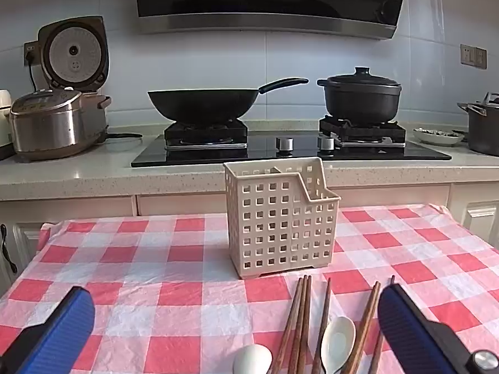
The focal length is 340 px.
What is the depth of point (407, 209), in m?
0.704
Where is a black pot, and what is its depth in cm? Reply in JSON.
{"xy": [361, 94], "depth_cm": 86.5}
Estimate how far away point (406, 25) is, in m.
1.170
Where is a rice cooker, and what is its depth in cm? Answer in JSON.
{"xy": [55, 122], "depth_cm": 81.8}
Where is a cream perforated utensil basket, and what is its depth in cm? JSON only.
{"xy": [283, 217], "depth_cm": 45.0}
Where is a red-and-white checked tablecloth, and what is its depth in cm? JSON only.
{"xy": [149, 261], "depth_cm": 52.0}
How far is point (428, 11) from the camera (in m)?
1.153
